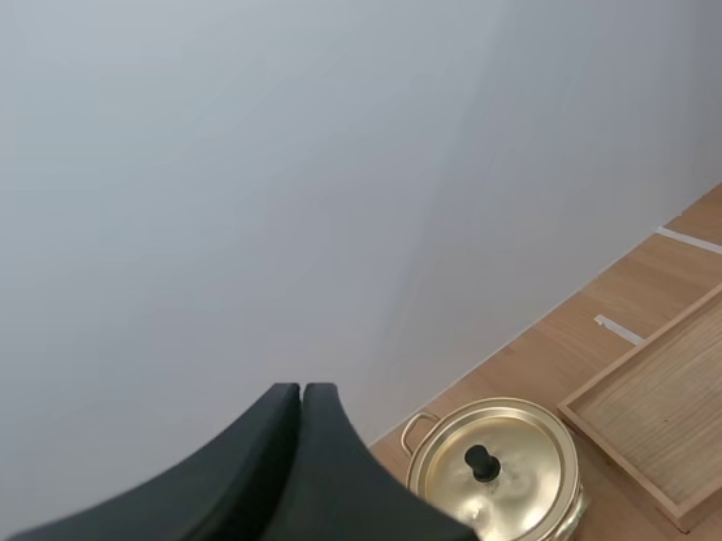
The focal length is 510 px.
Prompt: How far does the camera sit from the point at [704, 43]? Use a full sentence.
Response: In camera coordinates, the point at [704, 43] has a depth of 61.6 cm.

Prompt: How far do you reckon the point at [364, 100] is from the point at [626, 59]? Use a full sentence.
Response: The distance separating the point at [364, 100] and the point at [626, 59] is roughly 32.5 cm.

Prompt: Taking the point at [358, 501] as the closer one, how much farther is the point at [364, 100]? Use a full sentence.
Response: With the point at [358, 501] set to zero depth, the point at [364, 100] sits at 44.3 cm.

